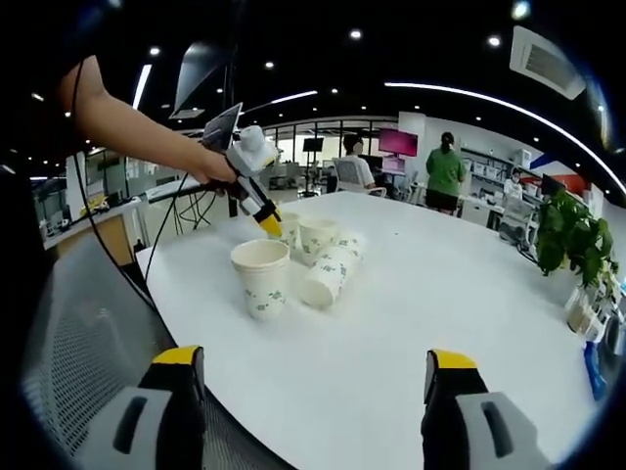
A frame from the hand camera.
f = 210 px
Can you estimate how long the white paper cup near [259, 268] is, in m?

0.110 m

Before I pick it up, is the white paper cup near [259, 268] wider than 0.028 m? (yes/no)

yes

Say the depth of the white paper cup near [259, 268]. Answer in m.

0.232 m

